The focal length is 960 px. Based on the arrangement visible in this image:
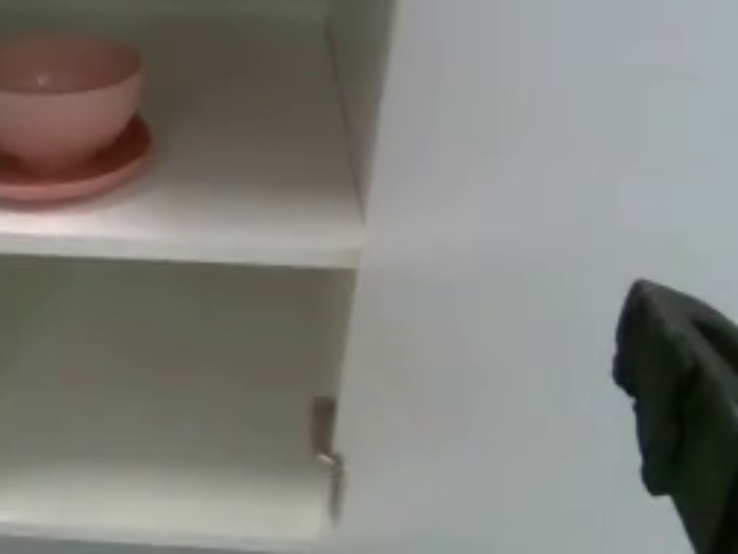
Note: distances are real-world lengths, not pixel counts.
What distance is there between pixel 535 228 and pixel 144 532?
19.65 inches

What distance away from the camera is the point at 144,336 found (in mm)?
953

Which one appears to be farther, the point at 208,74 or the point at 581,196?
the point at 208,74

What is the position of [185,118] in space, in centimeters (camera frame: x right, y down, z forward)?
(-14.9, -12.7, 76.6)

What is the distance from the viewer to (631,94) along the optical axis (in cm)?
35.3

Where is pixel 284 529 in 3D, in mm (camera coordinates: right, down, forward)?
(-72, 215, 795)

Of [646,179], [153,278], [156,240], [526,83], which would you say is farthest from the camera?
[153,278]

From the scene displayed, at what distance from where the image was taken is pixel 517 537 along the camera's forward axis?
449mm

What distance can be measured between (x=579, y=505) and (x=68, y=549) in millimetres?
578

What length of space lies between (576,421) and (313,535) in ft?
1.465

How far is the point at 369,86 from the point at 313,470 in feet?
1.150

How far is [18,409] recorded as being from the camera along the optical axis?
33.87 inches

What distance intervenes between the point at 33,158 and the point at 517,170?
378mm

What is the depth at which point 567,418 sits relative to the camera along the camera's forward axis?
1.319 feet

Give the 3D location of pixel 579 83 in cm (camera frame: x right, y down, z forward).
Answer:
(7.7, -7.3, 38.7)

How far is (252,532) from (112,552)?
0.144m

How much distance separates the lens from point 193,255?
0.647 metres

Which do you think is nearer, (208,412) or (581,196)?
(581,196)

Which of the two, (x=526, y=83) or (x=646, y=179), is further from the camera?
(x=526, y=83)

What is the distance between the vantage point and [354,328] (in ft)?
2.249

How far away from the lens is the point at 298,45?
0.891m

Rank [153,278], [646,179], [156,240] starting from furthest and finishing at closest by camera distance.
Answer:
[153,278] → [156,240] → [646,179]

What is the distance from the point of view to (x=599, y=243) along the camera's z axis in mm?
376
